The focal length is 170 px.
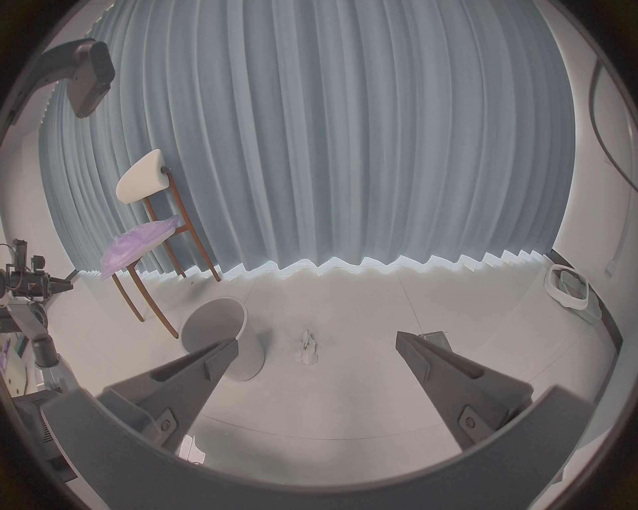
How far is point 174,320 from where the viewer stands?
2.385ft

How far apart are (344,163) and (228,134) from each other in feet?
1.773

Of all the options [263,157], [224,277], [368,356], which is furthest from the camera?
[224,277]

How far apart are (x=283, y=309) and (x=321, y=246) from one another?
1.226ft

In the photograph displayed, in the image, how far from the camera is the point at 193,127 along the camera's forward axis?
1.908ft

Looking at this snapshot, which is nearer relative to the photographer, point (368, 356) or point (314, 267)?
point (368, 356)

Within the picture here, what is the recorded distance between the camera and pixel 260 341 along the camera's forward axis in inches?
25.04

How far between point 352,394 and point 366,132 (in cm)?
94.2

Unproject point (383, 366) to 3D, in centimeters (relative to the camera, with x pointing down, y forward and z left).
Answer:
(37.3, 50.8, -22.1)

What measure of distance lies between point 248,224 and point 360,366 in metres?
0.829

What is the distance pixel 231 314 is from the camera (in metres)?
0.548

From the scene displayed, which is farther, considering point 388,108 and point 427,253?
point 427,253

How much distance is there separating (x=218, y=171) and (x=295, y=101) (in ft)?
1.483

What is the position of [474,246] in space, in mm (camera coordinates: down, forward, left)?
(-62, 836, -946)

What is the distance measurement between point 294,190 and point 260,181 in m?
0.178

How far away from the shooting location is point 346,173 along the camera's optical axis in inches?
27.72

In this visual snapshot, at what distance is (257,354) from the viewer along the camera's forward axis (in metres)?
0.504

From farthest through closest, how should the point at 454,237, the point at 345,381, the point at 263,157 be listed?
the point at 454,237, the point at 263,157, the point at 345,381

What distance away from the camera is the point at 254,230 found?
0.914 meters

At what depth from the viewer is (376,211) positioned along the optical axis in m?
0.803

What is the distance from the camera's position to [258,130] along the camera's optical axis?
1.912 feet

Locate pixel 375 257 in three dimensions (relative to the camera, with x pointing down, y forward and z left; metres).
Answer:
(0.009, 0.948, -0.317)

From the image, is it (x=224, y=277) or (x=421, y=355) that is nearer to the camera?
(x=421, y=355)
